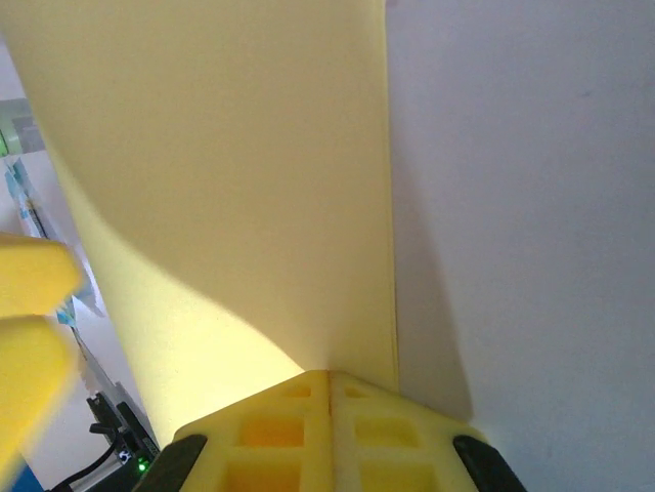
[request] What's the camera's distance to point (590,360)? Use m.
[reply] About 0.047 meters.
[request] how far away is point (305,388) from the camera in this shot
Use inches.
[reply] About 3.2 inches.
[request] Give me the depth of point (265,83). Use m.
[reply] About 0.068 meters.
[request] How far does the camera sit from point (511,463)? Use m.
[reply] About 0.062 meters.
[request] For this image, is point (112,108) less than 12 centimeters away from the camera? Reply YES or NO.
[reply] YES.
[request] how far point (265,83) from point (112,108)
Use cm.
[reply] About 4.7 centimeters.
